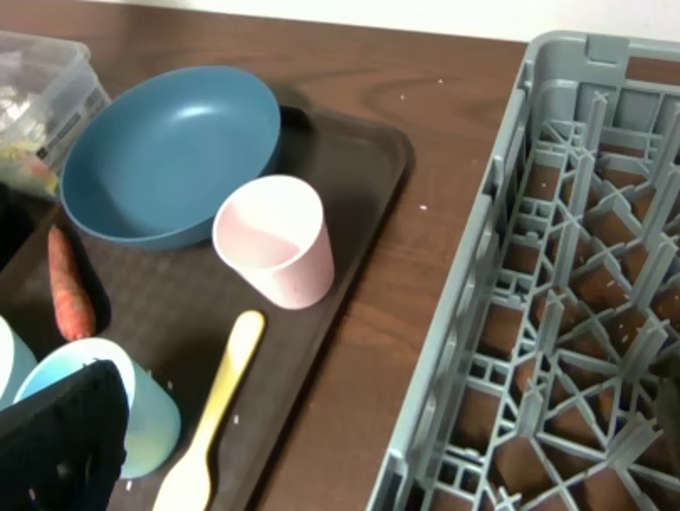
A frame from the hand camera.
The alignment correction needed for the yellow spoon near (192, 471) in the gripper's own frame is 12.5 cm to the left and 23.3 cm down.
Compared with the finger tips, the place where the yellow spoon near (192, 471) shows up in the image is lower.
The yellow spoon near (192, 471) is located 31.9 cm from the end effector's fingertips.
